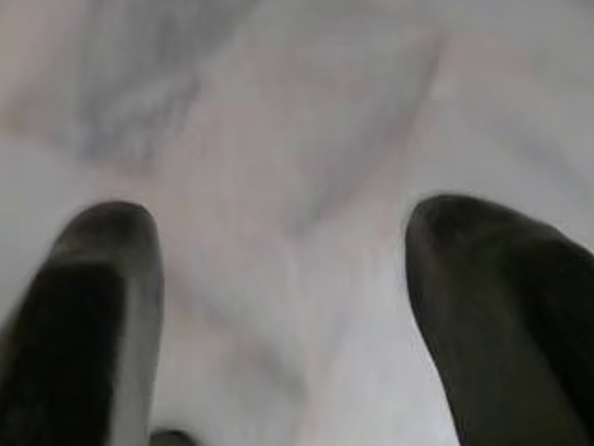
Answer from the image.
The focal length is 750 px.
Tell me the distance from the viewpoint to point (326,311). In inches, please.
Approx. 26.5 in
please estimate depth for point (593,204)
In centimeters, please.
Approx. 71.2 cm
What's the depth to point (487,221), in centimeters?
Approx. 9.1 cm
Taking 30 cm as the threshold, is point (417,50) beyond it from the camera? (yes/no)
Yes
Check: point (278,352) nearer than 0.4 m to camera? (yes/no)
No
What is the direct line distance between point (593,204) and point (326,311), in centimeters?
Approx. 26.1 cm
